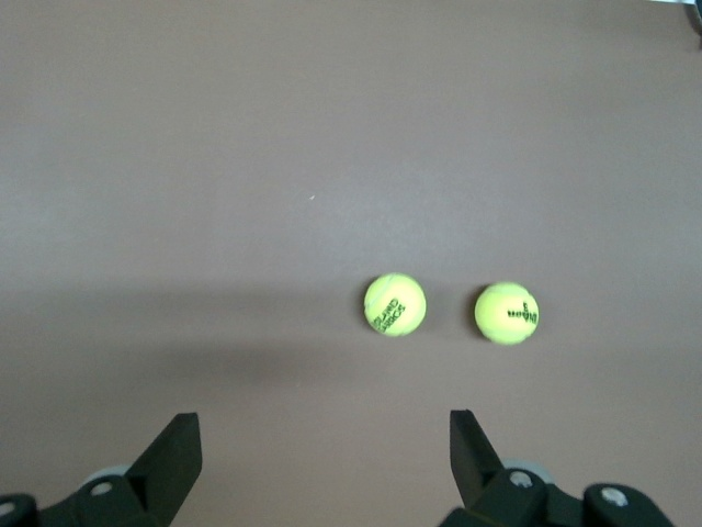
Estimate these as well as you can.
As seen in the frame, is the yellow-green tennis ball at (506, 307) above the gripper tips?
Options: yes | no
yes
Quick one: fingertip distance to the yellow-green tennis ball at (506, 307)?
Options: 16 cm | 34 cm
34 cm
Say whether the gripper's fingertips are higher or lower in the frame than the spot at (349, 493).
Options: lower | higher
higher
